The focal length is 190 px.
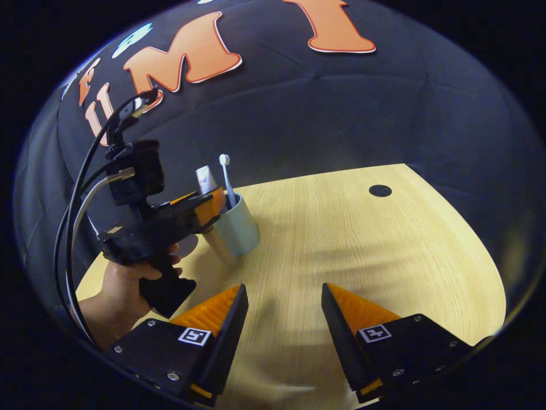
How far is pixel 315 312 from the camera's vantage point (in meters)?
0.180

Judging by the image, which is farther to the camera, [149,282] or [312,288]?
[312,288]

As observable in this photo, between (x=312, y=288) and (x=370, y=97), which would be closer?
(x=312, y=288)

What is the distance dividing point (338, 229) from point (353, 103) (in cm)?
32.8

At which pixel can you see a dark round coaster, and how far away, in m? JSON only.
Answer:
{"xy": [189, 245], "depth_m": 0.377}

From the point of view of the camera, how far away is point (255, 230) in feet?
1.061

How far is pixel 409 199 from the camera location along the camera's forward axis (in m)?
0.292

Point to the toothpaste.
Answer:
(205, 179)

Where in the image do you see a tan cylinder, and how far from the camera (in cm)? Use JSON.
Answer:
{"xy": [221, 249], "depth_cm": 26.5}

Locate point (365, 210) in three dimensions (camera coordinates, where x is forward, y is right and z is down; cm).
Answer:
(31.2, 17.3, 1.1)

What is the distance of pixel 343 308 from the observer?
0.315ft

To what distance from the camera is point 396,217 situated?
268 millimetres

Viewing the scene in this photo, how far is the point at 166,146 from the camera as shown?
1.602ft

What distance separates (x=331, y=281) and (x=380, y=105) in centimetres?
43.8

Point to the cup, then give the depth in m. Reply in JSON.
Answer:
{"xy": [239, 228], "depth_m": 0.291}

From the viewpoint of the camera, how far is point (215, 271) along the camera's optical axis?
288 mm

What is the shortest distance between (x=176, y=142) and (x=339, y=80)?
489 mm

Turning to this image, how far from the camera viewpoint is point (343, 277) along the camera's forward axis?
0.213 meters

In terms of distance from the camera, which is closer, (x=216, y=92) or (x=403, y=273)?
(x=403, y=273)

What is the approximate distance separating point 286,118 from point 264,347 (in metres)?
0.492

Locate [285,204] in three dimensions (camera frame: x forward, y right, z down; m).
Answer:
(0.408, 0.029, -0.001)
